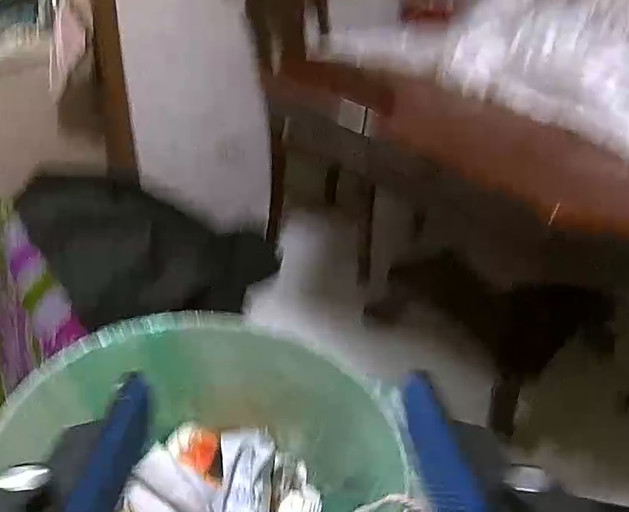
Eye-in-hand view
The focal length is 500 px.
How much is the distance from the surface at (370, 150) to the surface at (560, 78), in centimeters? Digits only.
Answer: 35.0
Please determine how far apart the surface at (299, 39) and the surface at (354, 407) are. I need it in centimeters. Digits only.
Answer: 154.3
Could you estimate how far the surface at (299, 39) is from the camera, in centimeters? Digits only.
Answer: 158.8
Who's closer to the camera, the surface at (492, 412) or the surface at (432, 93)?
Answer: surface at (432, 93)
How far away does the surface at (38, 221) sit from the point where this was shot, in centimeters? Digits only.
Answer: 135.1
